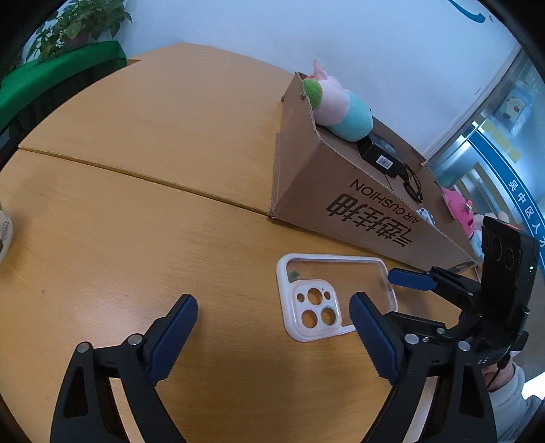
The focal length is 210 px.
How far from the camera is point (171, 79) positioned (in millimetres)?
295

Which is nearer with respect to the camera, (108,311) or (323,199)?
(108,311)

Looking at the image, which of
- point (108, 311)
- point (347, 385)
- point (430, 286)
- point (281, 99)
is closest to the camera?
point (108, 311)

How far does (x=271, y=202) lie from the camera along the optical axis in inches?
8.41

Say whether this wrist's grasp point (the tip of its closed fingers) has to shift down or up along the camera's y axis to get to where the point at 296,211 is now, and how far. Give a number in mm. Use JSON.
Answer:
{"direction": "up", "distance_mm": 56}

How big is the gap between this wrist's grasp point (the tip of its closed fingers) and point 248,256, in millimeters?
49

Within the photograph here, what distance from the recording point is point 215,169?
8.21 inches

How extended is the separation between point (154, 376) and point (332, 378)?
14.4 cm

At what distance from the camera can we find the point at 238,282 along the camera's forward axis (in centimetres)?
15.7

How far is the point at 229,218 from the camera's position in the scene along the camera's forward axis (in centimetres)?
18.4

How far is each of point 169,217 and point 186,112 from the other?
18.7 cm

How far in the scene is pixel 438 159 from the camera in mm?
905

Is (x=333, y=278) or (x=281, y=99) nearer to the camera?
(x=333, y=278)

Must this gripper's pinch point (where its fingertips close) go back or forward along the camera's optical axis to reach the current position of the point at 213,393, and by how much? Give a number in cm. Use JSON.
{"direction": "back", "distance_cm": 2.6}

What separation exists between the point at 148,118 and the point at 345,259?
305 millimetres

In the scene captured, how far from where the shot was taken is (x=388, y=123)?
821 millimetres

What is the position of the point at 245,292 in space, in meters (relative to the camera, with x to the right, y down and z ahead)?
(-0.021, 0.044, 0.155)

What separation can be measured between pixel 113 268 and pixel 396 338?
175 millimetres

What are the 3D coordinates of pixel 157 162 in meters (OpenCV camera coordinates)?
(-0.118, -0.075, 0.182)

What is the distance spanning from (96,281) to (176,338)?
3.24 inches

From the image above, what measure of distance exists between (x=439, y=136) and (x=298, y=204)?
1.230 m

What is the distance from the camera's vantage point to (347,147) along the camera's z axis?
39.5 cm

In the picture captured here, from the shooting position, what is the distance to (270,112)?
1.141 feet

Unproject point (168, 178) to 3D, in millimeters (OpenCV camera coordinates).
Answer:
(-100, -54, 178)

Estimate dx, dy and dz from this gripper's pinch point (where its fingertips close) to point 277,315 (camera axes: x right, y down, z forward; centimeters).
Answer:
(0.4, 2.8, 2.5)

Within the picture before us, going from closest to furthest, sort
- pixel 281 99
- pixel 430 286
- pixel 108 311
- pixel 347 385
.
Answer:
pixel 108 311
pixel 347 385
pixel 430 286
pixel 281 99
